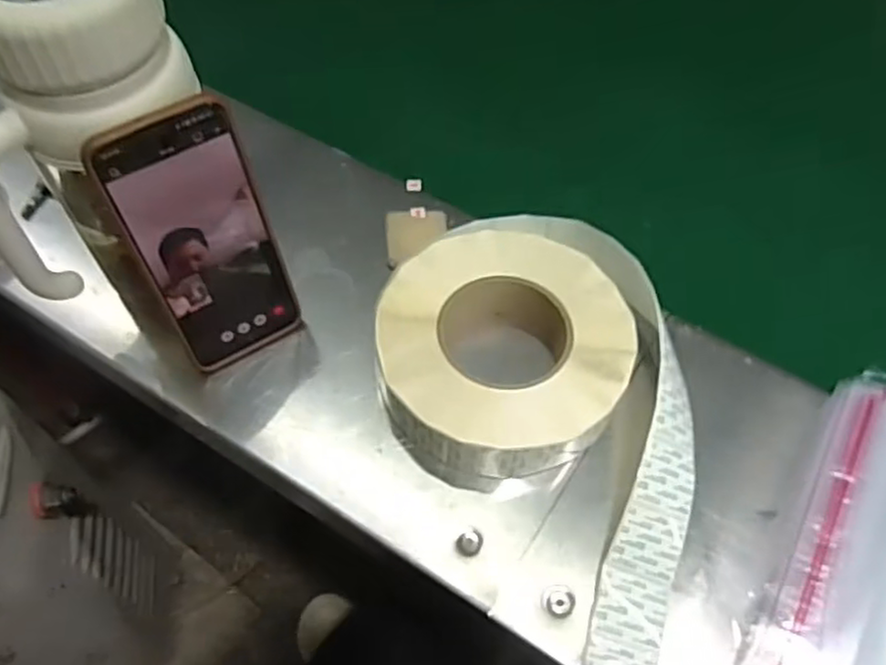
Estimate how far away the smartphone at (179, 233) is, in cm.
40.0
